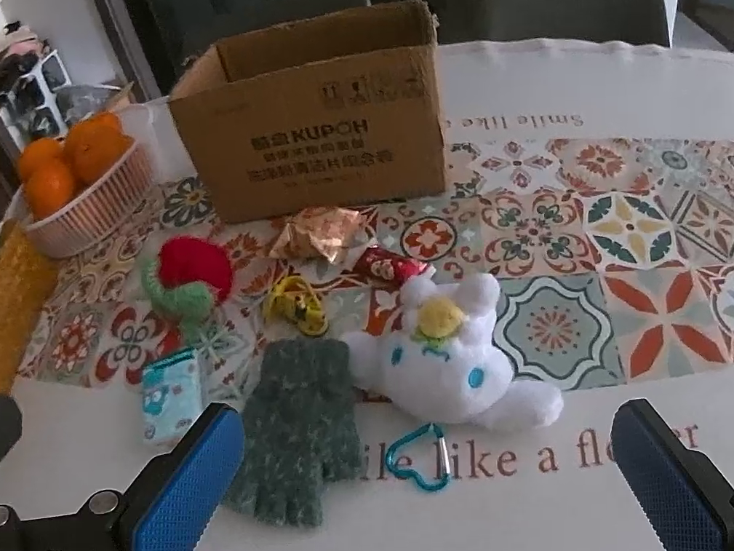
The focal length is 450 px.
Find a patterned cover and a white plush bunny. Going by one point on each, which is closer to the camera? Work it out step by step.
Patterned cover: pixel (639, 258), depth ≈ 35.4 cm
White plush bunny: pixel (441, 367), depth ≈ 25.6 cm
Depths: 25.6 < 35.4
Answer: white plush bunny
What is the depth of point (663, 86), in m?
0.543
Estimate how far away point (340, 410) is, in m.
0.270
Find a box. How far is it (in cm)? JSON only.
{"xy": [320, 111], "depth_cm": 34.2}
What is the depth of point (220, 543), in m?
0.241
